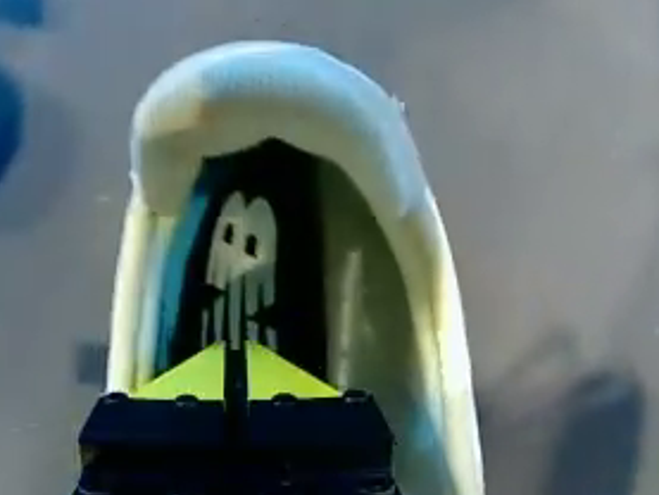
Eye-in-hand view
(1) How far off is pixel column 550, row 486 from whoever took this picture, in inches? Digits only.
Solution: 7.3
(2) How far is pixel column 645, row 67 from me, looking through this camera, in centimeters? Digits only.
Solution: 19.9
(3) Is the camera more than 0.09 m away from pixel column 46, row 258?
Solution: yes
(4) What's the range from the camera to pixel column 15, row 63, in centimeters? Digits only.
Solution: 18.3
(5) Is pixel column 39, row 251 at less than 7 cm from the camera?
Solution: no
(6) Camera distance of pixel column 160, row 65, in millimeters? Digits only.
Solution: 186
